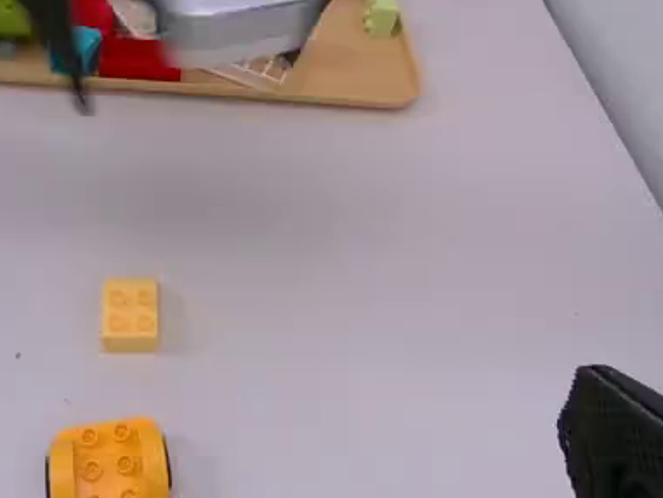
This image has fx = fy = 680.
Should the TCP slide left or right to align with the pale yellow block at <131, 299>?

left

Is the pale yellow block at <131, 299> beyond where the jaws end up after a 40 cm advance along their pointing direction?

no

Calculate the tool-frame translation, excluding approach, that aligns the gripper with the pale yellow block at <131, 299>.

left by 6.6 cm; down by 17.6 cm

